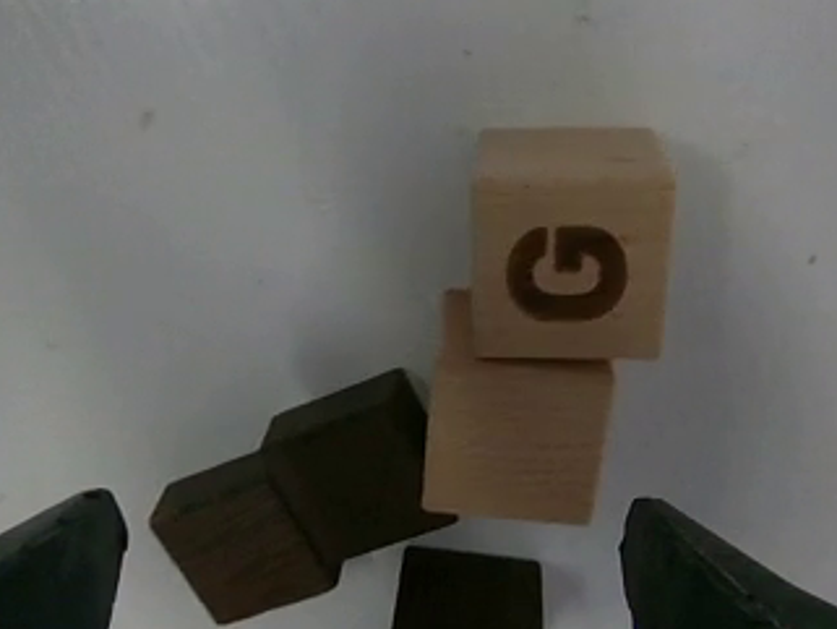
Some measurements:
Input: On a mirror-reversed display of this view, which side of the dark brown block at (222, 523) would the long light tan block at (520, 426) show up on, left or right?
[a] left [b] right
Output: a
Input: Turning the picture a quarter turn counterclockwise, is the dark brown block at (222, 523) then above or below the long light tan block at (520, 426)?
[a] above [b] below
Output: b
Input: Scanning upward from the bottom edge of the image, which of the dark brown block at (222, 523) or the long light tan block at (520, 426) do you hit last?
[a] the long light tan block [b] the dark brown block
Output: a
